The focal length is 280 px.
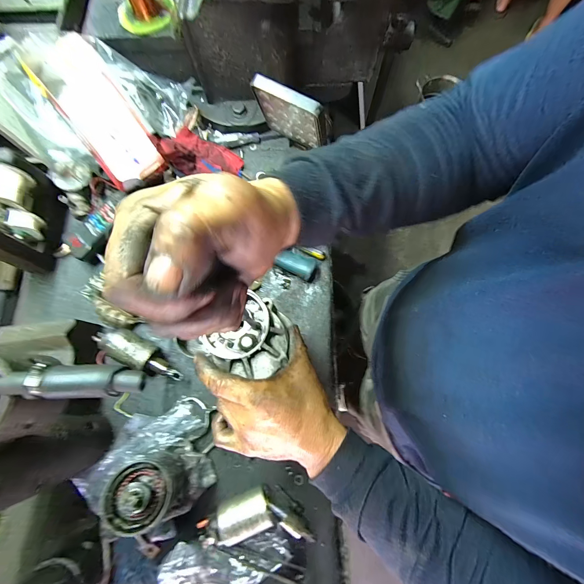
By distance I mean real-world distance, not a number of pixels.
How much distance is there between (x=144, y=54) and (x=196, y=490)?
0.747m

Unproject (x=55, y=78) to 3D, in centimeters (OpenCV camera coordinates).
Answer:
(-38.6, -34.8, 46.4)

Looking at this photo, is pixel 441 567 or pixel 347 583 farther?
pixel 347 583

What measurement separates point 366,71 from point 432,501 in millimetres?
687

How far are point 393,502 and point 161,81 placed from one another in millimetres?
729

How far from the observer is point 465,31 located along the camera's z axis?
1707mm

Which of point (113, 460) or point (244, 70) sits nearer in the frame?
point (113, 460)

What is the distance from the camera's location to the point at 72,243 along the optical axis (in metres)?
0.518

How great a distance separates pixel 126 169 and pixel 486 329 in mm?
569

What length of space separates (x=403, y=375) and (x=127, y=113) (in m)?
0.575

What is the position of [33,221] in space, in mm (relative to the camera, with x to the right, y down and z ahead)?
(-433, -117, 476)

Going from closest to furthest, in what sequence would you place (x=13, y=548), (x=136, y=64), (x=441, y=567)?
(x=441, y=567)
(x=13, y=548)
(x=136, y=64)

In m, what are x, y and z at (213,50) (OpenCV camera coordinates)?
(-0.137, -0.421, 0.495)

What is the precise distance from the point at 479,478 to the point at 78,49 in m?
0.753

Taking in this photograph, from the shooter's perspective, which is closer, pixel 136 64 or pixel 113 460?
pixel 113 460

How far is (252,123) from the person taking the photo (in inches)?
23.48

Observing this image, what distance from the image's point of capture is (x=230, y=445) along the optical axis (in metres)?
0.299

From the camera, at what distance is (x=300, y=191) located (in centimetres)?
19.2

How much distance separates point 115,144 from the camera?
1.588 feet

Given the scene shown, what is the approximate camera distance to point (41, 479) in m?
0.346

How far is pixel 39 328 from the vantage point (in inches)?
17.15

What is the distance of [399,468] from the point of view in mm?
271

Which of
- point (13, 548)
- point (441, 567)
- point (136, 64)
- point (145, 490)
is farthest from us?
point (136, 64)
